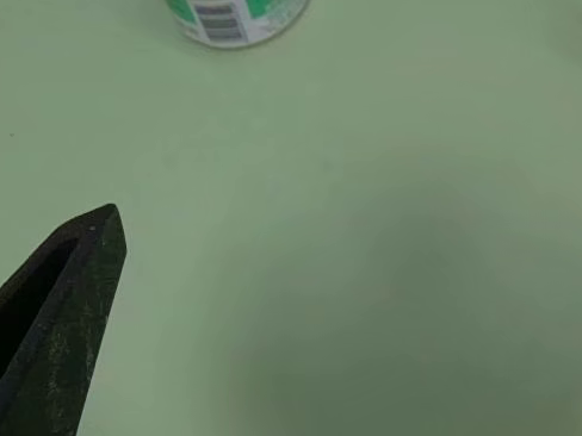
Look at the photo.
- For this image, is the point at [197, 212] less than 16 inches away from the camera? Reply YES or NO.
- YES
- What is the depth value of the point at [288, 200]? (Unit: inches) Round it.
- ~11 inches
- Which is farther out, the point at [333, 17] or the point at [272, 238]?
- The point at [333, 17]
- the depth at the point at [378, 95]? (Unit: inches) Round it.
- ~12 inches
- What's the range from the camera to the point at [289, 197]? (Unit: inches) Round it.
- ~11 inches
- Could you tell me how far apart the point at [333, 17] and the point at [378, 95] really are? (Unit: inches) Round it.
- ~2 inches
